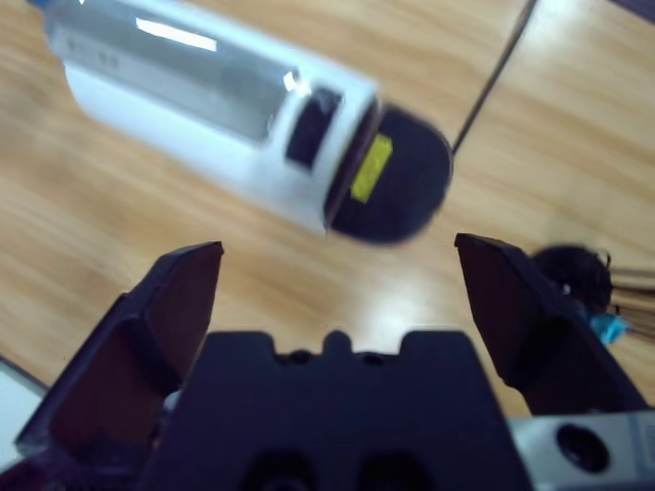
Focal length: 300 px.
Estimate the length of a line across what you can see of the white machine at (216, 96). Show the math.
Actual size ≈ 28.6 cm
Edges: (46, 18), (441, 200)
Size in the image = √((441 - 46)² + (200 - 18)²) = 435 px
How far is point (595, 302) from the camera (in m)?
0.36
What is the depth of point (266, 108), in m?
0.17
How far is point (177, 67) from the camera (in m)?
0.18
